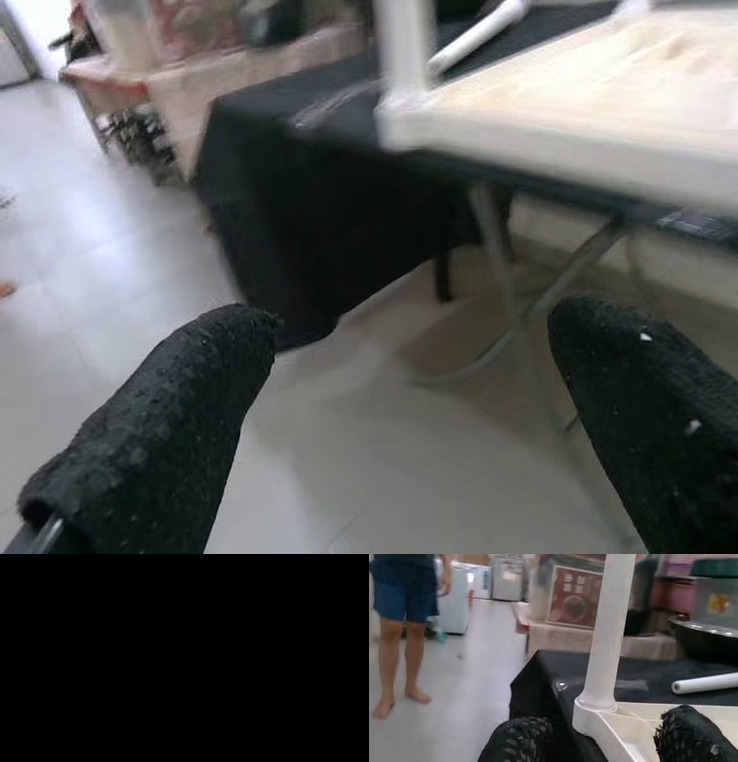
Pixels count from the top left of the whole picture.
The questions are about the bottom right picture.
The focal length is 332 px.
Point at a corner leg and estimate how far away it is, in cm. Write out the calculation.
Pixel: (609, 603)
Edges: (597, 608), (626, 613)
Span in pixels = √((626 − 597)² + (613 − 608)²) = 29 px
Physical span ≈ 3.2 cm
Depth = focal length × physical span / span in pixels = 332 × 3.2 / 29 = 36.6 cm
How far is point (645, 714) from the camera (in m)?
0.398
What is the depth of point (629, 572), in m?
0.341
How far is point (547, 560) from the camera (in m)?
1.102
